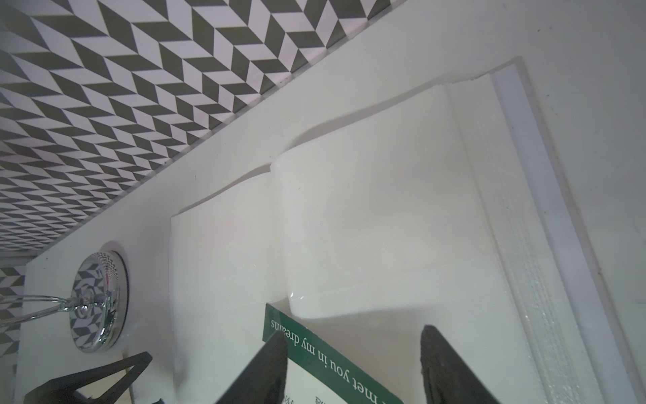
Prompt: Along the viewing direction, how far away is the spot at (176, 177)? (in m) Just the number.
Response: 0.344

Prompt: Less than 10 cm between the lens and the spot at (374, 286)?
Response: Nope.

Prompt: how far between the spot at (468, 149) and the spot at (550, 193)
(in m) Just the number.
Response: 0.055

